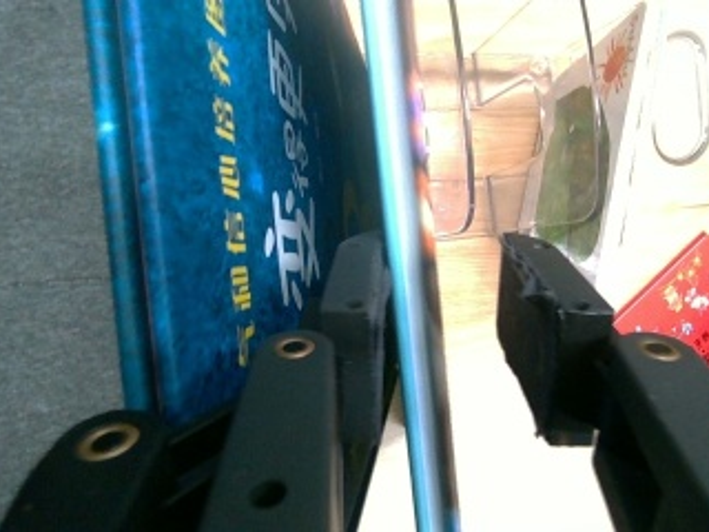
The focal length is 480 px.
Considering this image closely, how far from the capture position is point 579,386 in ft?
0.262

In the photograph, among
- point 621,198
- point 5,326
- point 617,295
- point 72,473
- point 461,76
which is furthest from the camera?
point 5,326

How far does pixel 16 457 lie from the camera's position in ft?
2.914

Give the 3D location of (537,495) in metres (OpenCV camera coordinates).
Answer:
(0.153, 0.192, 0.388)

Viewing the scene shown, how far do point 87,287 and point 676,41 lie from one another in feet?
3.101

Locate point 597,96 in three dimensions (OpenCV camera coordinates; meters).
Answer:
(0.150, -0.105, 0.284)

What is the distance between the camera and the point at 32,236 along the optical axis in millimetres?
894

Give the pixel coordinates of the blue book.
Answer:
(249, 167)

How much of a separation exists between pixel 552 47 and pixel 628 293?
0.223 m

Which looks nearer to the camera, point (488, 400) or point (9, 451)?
point (488, 400)

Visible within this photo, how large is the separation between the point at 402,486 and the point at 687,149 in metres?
0.308

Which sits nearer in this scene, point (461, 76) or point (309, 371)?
point (309, 371)

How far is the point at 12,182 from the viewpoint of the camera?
2.913 feet

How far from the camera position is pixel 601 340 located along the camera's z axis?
0.252 feet

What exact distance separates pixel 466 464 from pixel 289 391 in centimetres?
35.3

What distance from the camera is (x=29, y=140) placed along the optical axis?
894 mm

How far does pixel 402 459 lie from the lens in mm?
361

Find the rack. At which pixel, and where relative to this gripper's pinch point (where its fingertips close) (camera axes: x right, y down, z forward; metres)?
[497,80], offset (0.096, -0.151, 0.268)

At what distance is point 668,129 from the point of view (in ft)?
0.968
